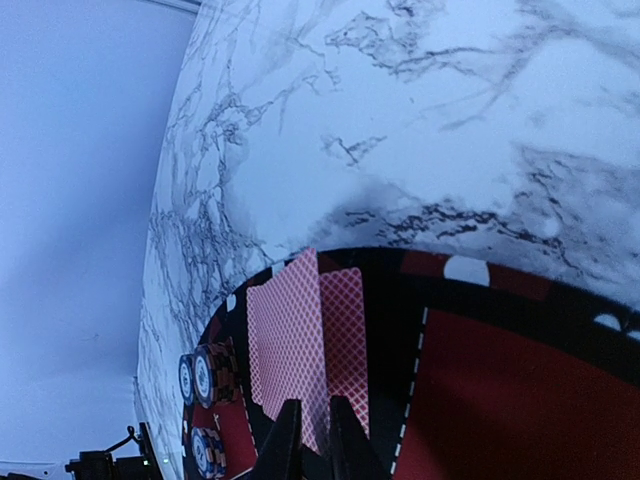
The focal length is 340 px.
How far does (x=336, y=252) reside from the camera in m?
0.128

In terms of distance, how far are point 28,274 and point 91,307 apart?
0.134 m

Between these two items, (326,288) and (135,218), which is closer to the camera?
(326,288)

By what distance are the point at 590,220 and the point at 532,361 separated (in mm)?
35

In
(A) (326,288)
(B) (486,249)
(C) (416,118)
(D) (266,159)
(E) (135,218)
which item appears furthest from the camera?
(E) (135,218)

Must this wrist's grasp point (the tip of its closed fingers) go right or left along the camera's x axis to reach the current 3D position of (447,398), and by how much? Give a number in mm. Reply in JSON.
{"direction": "right", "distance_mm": 36}

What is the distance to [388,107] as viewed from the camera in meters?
0.115

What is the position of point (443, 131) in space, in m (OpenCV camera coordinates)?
(0.040, -0.032, 0.096)

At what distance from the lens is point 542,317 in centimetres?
6.6

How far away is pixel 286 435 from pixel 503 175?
0.085 m

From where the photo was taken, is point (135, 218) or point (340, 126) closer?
point (340, 126)

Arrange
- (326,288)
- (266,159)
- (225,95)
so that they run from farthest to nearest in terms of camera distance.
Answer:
(225,95) > (266,159) > (326,288)

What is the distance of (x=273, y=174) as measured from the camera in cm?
17.9

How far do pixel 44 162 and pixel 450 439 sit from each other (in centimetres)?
59.4

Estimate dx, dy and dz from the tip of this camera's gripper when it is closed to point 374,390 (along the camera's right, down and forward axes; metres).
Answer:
(0.019, -0.001, 0.011)

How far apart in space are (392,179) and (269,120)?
10.5 cm

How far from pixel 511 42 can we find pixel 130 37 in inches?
22.39

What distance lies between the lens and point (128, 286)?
56.0cm

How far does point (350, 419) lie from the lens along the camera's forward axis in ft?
0.258

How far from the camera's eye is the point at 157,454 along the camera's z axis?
0.431 metres

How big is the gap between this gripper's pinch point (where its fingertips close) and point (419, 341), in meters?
0.037

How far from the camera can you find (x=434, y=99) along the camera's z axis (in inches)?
3.89

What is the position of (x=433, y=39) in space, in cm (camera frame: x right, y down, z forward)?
(4.1, -6.7, 9.9)

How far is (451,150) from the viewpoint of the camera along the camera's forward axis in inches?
3.68

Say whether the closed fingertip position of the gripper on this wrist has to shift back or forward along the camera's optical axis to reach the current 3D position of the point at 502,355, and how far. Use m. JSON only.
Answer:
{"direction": "back", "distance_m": 0.021}

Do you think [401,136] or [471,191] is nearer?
[471,191]

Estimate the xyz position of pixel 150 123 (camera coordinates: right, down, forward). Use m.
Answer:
(-0.260, -0.183, 0.495)
